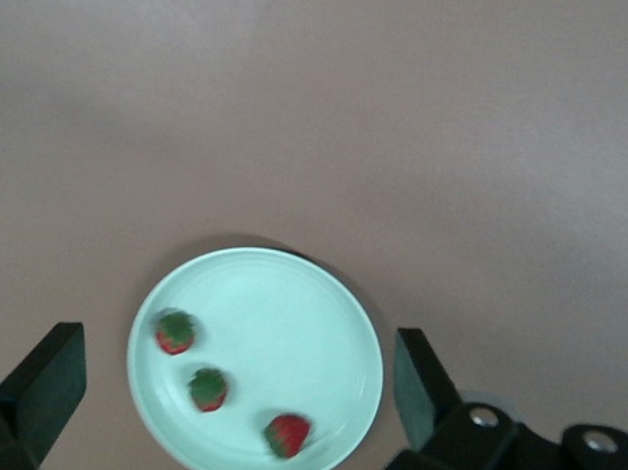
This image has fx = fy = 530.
I'm about to grab the small red strawberry seen at (207, 386). How wide is it (centimeters)? Just the number.
Answer:
2.9
What's the depth to the small red strawberry seen at (207, 386) (centimeters)? Just the number.
Answer:
41.5
